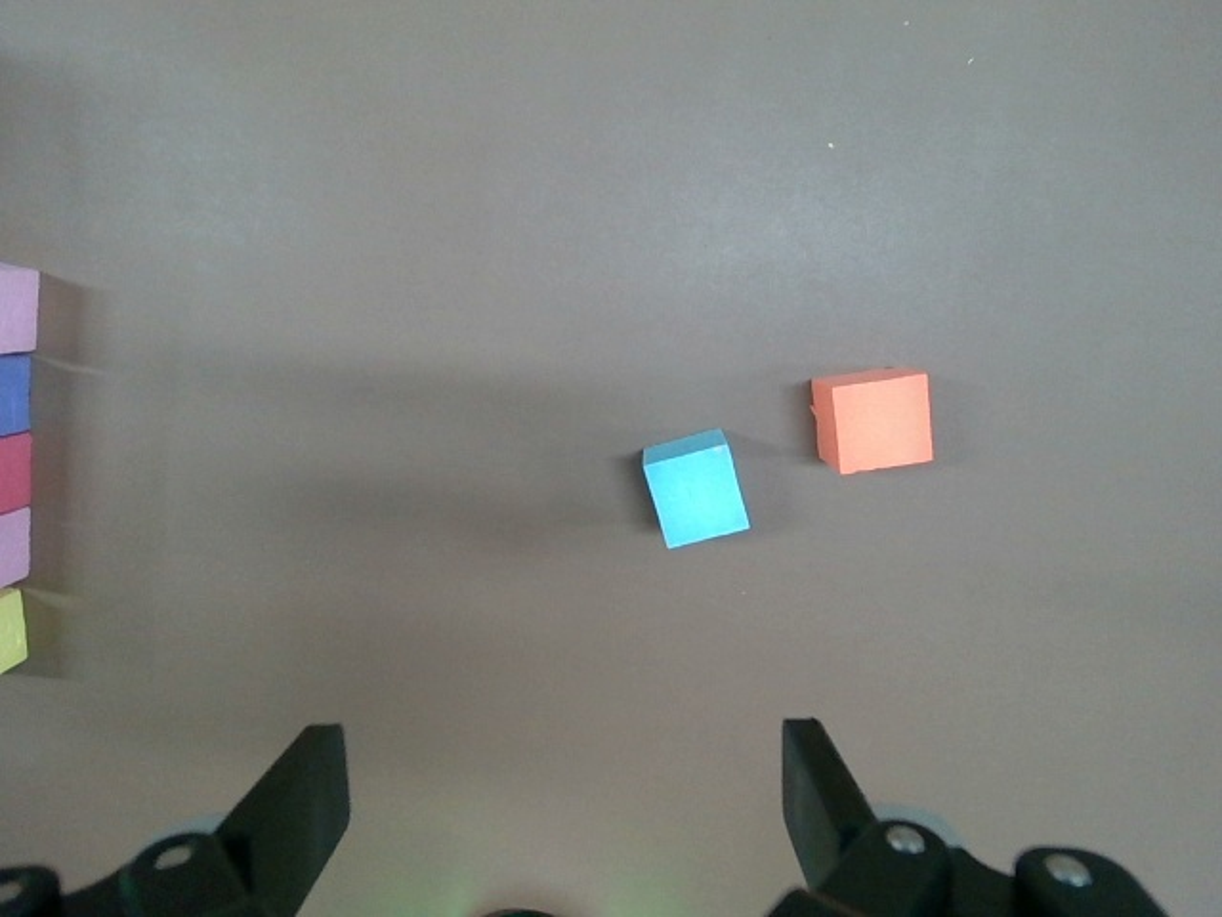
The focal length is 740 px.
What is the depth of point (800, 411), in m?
0.53
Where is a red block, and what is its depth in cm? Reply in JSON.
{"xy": [14, 447], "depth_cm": 55.5}
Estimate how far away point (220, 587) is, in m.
0.59
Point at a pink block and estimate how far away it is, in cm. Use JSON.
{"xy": [20, 281], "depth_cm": 53.3}
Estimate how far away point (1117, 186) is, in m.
0.49
